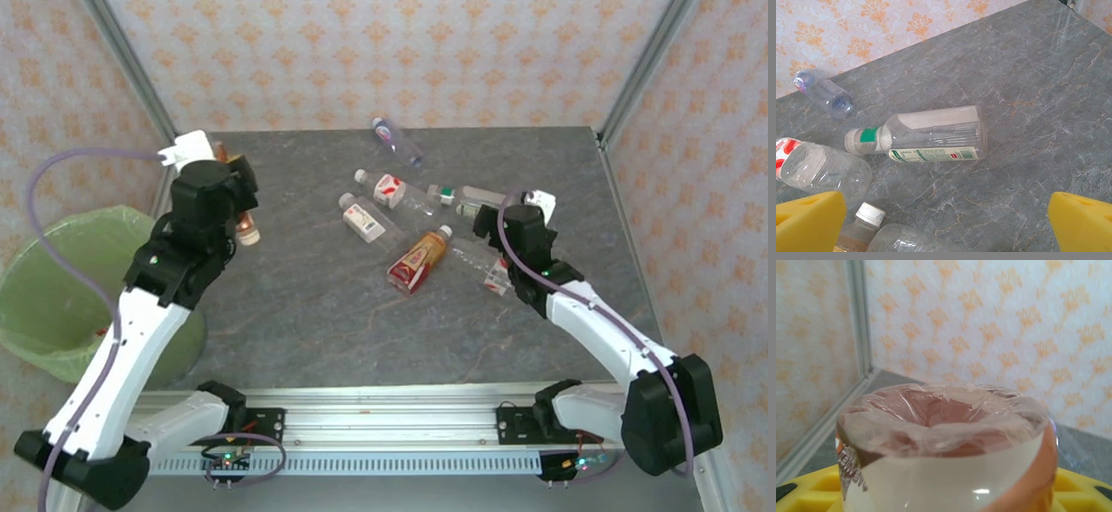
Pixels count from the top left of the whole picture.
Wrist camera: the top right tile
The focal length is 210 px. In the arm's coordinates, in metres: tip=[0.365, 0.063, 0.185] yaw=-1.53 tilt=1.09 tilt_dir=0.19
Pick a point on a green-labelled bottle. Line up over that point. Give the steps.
Green-labelled bottle: pixel (933, 133)
Where the gripper would land: (986, 241)
Gap right in the picture: about -0.045 m
Gap up in the picture: about 0.109 m
Picture right, in the arm's axes = (cos(yaw), sin(yaw)) = (cos(-1.53), sin(-1.53)) = (0.041, -0.999)
Picture up, in the arm's axes = (-sin(yaw), cos(yaw)) = (0.999, 0.041)
Move = gap right * picture right + gap up * picture up = -0.045 * (0.041, -0.999) + 0.109 * (0.999, 0.041) = (0.107, 0.049) m
New position = tip + move = (0.365, 0.063) + (0.107, 0.049) = (0.472, 0.112) m
Length of the move = sqrt(0.107^2 + 0.049^2) = 0.118 m
Lined up already (within 0.02 m)? 0.118 >= 0.02, so no
